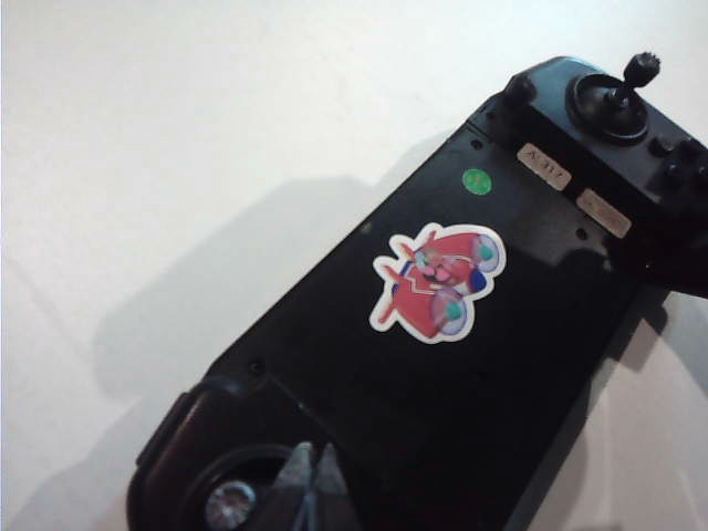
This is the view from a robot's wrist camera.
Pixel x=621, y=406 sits 18.4 cm from the camera.
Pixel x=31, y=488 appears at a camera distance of 12.5 cm.
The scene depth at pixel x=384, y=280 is 14.2 cm.
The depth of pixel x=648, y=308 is 20.5 cm.
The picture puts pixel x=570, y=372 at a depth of 14.3 cm.
